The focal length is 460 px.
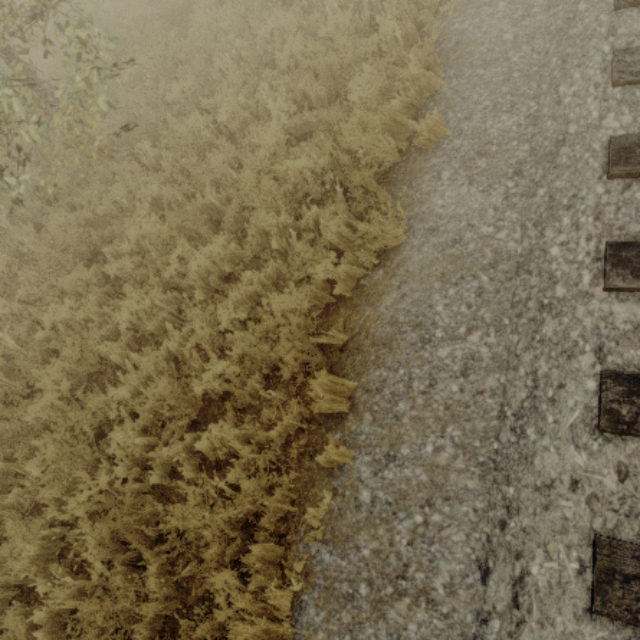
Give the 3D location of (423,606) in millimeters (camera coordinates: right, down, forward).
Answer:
(655, 1836, 2824)

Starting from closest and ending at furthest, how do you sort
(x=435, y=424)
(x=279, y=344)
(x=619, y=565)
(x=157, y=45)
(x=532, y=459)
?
(x=619, y=565) → (x=532, y=459) → (x=435, y=424) → (x=279, y=344) → (x=157, y=45)

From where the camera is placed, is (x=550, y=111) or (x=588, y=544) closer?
(x=588, y=544)

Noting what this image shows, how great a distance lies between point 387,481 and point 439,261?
1.95 metres

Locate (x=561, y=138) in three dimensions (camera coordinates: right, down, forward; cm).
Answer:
(206, -153, 429)

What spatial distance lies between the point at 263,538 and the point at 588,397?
2706 mm

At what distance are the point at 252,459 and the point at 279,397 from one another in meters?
0.66

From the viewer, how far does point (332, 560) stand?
320 centimetres

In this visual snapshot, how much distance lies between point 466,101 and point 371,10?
323 centimetres

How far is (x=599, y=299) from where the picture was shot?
11.1 ft

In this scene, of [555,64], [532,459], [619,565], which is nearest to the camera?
[619,565]

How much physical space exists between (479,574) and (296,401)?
2168 mm

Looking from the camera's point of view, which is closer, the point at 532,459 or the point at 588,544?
the point at 588,544

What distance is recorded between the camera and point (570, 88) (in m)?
4.55

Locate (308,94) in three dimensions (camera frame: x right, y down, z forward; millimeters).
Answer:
(-195, -3070, 6694)

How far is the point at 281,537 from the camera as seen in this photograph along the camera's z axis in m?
3.79

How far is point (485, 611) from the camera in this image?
2.70 m

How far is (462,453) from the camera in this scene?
325 centimetres

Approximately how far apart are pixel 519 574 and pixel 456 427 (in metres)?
1.00

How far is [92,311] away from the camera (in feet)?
18.3

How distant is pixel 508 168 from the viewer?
4.44 m

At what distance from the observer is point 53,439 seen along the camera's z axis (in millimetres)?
4756

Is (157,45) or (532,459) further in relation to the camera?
(157,45)
